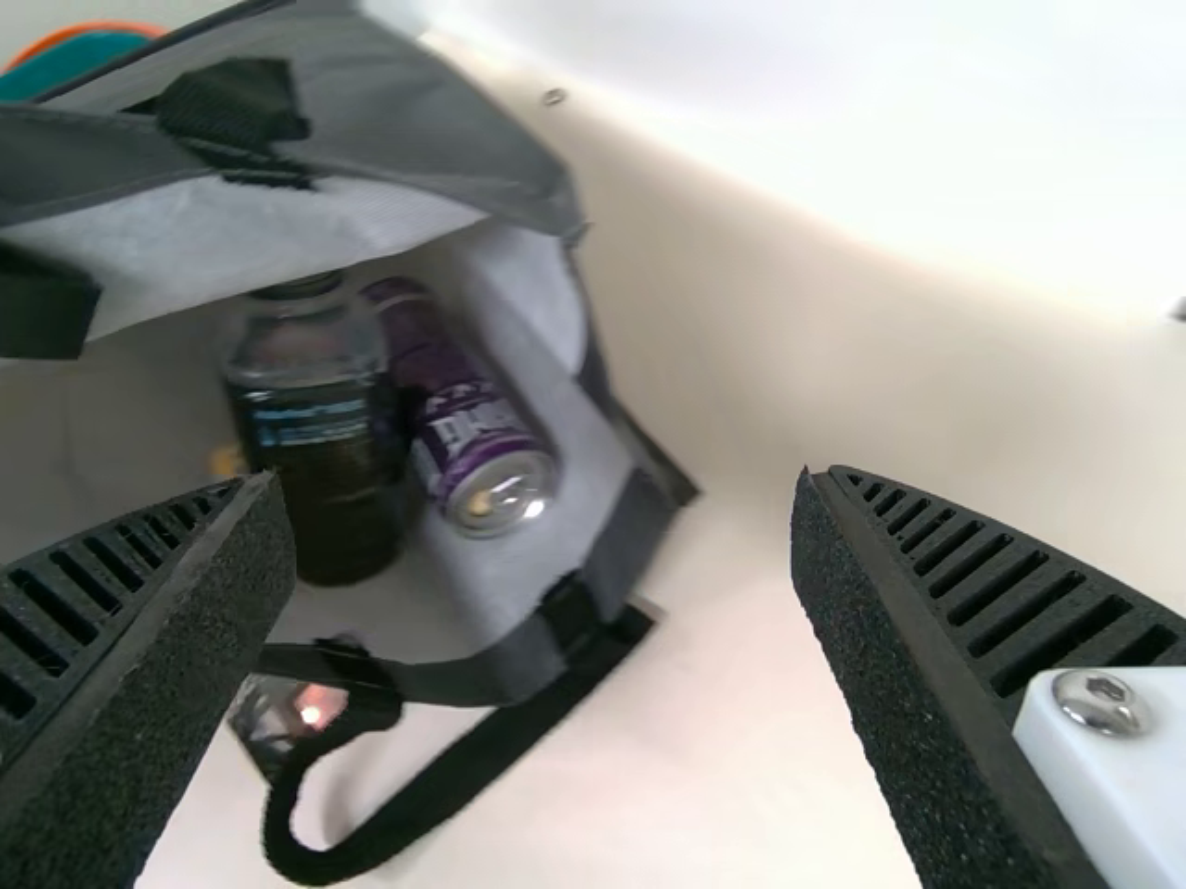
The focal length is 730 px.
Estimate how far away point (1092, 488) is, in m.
0.31
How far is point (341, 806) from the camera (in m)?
0.32
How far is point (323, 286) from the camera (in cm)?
27.0
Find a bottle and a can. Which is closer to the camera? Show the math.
Bottle: at (302, 347), depth ≈ 27.3 cm
Can: at (484, 467), depth ≈ 30.6 cm
Depths: 27.3 < 30.6
Closer to the camera: bottle
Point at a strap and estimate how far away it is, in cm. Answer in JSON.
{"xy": [508, 732], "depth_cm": 31.5}
